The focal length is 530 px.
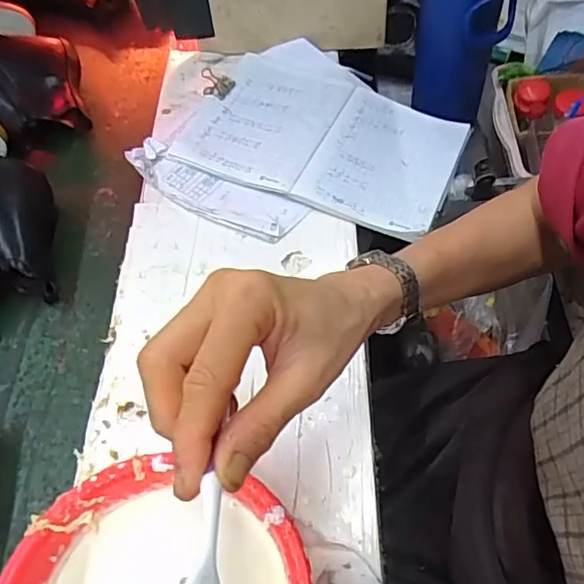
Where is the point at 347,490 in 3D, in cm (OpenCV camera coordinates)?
(4.7, 16.1, 43.0)

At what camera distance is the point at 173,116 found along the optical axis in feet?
2.200

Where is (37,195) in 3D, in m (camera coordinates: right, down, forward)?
(-0.282, -0.108, 0.625)

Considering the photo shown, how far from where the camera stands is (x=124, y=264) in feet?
1.841

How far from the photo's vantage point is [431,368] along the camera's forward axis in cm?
55.5

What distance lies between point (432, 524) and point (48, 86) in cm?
66.5

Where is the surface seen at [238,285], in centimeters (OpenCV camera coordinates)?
(-2.3, -0.3, 24.6)

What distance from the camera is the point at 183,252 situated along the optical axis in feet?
1.838

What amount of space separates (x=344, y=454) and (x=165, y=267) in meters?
0.259

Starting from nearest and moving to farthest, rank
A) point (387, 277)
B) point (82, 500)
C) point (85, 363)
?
point (387, 277)
point (82, 500)
point (85, 363)

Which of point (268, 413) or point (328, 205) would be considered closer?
point (268, 413)

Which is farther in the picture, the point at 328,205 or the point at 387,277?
the point at 328,205

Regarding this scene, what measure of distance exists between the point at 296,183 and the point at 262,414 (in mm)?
385

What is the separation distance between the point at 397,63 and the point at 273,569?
744 millimetres

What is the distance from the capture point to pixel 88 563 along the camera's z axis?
386 mm

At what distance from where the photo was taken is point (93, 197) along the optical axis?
2.142 ft

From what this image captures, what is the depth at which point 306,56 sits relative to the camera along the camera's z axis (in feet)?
2.321

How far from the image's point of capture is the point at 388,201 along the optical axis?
0.576 meters

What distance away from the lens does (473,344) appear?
2.221 feet

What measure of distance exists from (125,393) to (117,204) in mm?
259

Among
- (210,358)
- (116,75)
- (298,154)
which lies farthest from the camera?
(116,75)

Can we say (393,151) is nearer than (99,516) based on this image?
No

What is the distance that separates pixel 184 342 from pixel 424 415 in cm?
34.4
